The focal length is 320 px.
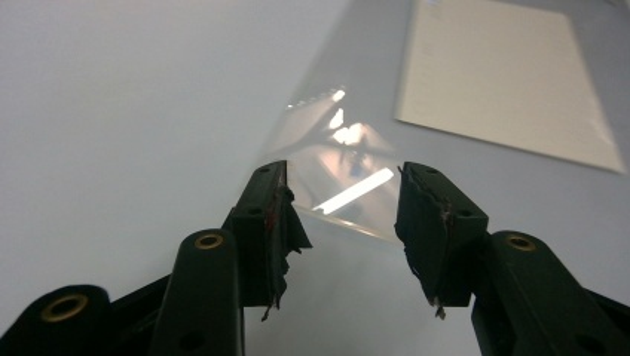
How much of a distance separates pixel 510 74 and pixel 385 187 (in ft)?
0.479

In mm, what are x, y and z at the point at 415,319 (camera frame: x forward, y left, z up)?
(133, -42, -59)

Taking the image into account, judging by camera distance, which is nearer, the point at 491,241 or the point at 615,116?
the point at 491,241

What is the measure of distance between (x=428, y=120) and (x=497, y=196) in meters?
0.060

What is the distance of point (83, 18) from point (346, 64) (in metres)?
0.205

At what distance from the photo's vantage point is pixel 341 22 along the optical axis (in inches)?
10.21

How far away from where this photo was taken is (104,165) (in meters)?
0.168

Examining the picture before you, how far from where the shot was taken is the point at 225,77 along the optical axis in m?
0.213

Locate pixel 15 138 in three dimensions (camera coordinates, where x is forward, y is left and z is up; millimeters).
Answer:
(174, 163, 21)

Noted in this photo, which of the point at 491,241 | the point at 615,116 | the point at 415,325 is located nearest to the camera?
the point at 491,241

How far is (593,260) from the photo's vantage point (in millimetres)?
153

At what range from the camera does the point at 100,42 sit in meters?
0.229

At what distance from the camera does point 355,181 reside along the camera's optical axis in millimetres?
171

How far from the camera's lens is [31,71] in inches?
8.10

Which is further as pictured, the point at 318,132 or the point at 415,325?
the point at 318,132

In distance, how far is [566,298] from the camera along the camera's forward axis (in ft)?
0.179

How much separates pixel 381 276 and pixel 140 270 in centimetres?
10.4
